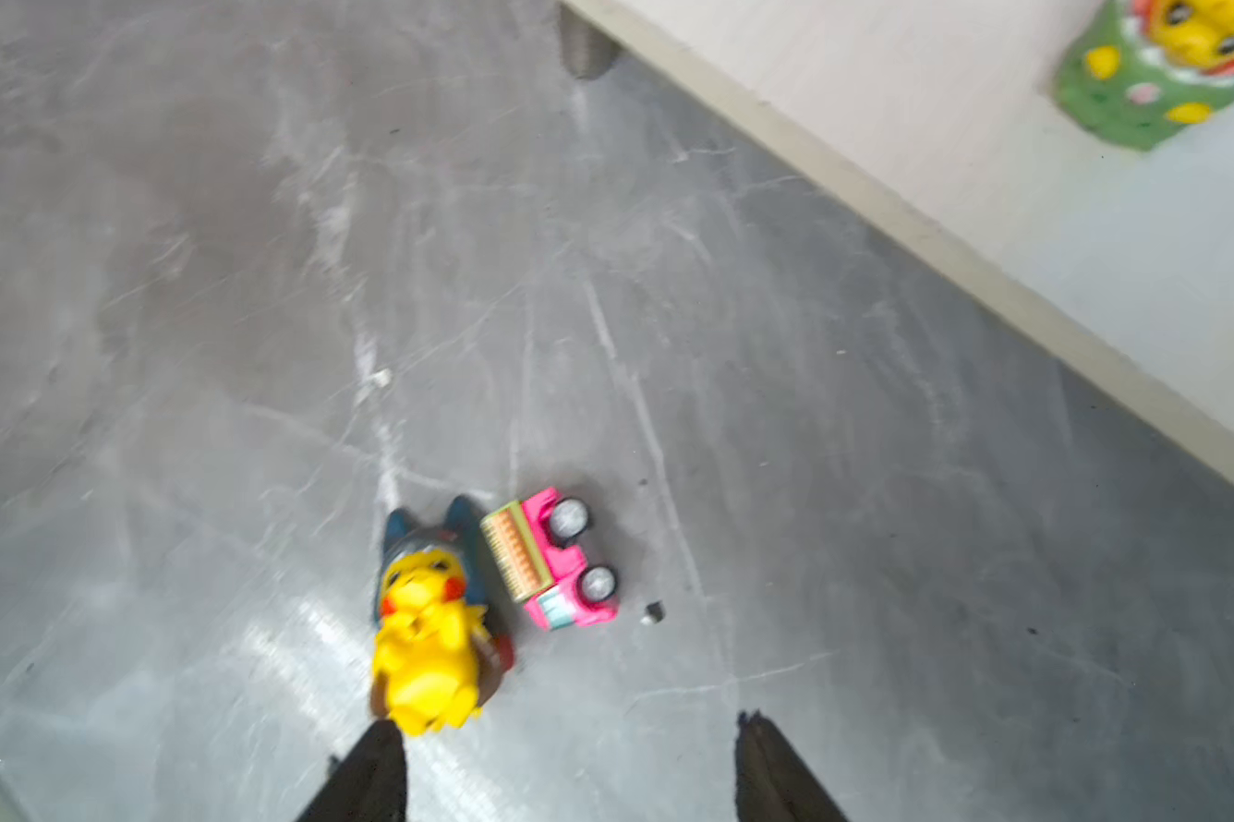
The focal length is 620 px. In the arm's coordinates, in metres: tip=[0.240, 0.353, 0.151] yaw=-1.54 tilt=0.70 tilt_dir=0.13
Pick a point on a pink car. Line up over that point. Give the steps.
Pink car: at (566, 590)
Spot straight below the gripper: (591, 631)
Gap right in the picture ≈ -0.008 m
Gap up in the picture ≈ 0.015 m
Picture right, in the arm's axes = (cos(yaw), sin(yaw)) = (cos(-1.54), sin(-1.54)) = (0.031, -1.000)
Picture up, in the arm's axes = (-sin(yaw), cos(yaw)) = (1.000, 0.031)
Move = gap right × picture right + gap up × picture up = -0.008 × (0.031, -1.000) + 0.015 × (1.000, 0.031) = (0.015, 0.008) m
Target = tip + move = (0.240, 0.353) + (0.015, 0.008) = (0.255, 0.361) m
Distance to move = √(0.015² + 0.008²) = 0.017 m
Already lined up (within 0.02 m)? 0.017 < 0.02, so yes
